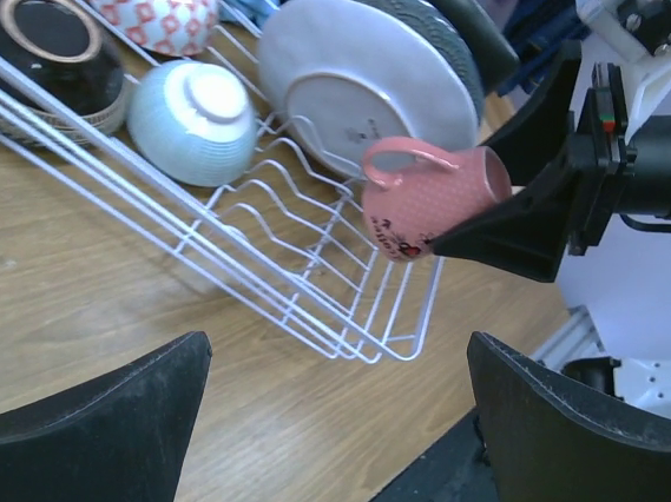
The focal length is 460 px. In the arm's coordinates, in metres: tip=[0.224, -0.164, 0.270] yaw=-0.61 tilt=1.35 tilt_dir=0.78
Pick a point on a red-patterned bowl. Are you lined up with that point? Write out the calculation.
Red-patterned bowl: pixel (171, 25)
Going straight down, the gripper lands at: (132, 420)
Offset right in the picture ≈ -0.042 m, ignoring height (the point only appears right of the landing spot because of the viewpoint)
Offset up in the picture ≈ 0.316 m
Picture right, in the arm's axes = (cos(yaw), sin(yaw)) = (cos(-0.61), sin(-0.61)) = (0.820, -0.573)
Picture up, in the arm's axes = (-sin(yaw), cos(yaw)) = (0.573, 0.820)
Move = offset right · picture right + offset up · picture up = -0.042 · (0.820, -0.573) + 0.316 · (0.573, 0.820) = (0.147, 0.283) m
New position = tip + move = (0.224, -0.164) + (0.147, 0.283) = (0.371, 0.119) m
Length of the move = √(0.147² + 0.283²) = 0.319 m
Lined up (within 0.02 m)? 0.319 ≥ 0.02, so no
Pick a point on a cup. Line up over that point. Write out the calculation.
Cup: pixel (413, 204)
Going straight down, the gripper lands at: (132, 420)
Offset right in the picture ≈ 0.103 m
Offset up in the picture ≈ 0.126 m
Picture right, in the arm's axes = (cos(yaw), sin(yaw)) = (cos(-0.61), sin(-0.61)) = (0.820, -0.573)
Picture up, in the arm's axes = (-sin(yaw), cos(yaw)) = (0.573, 0.820)
Move = offset right · picture right + offset up · picture up = 0.103 · (0.820, -0.573) + 0.126 · (0.573, 0.820) = (0.157, 0.044) m
New position = tip + move = (0.224, -0.164) + (0.157, 0.044) = (0.381, -0.120) m
Length of the move = √(0.157² + 0.044²) = 0.163 m
Lined up before moving (within 0.02 m)? 0.163 ≥ 0.02, so no
